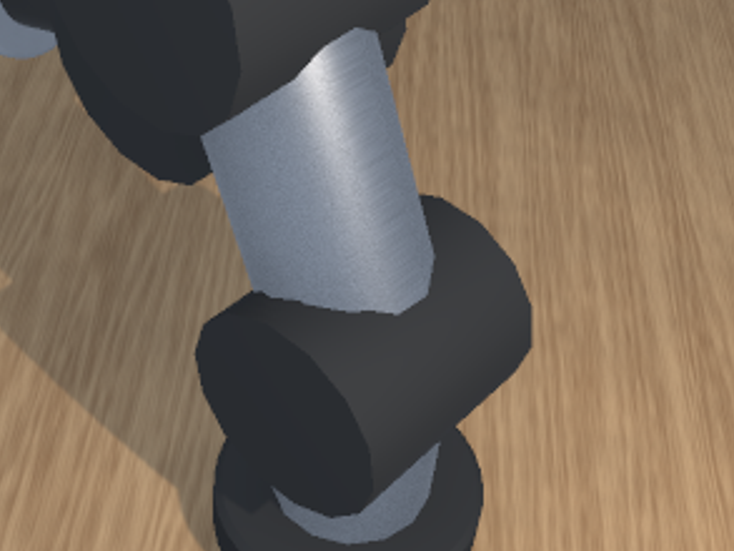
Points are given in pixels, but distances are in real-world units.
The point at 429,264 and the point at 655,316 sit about 30.9 centimetres from each other.
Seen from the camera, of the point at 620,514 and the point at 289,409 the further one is the point at 620,514.
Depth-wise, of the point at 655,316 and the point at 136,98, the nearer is the point at 136,98.
